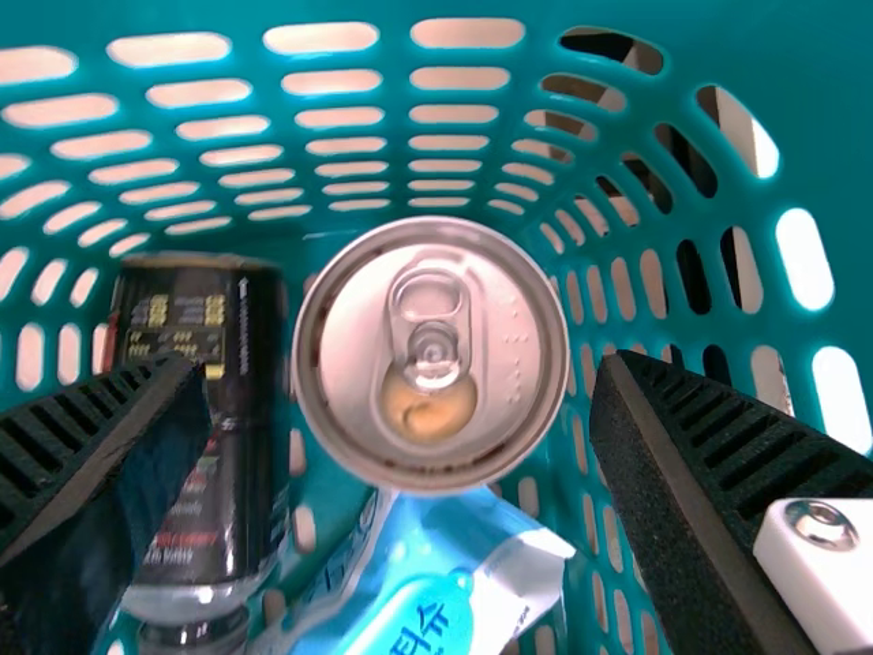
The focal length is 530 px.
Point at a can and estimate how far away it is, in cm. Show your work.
Position in the image: (513, 350)
Opposite edges: (403, 492), (457, 219)
Size in the image = sqrt((457 - 403)**2 + (492 - 219)**2) = 278 px
True size ~ 5.6 cm
Distance = focal length * true size / size in the image = 530 * 5.6 / 278 = 10.7 cm
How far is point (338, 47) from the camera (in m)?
0.126
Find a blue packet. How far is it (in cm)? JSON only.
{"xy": [409, 580], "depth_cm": 20.0}
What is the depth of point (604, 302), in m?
0.202
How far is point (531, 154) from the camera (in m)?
0.183
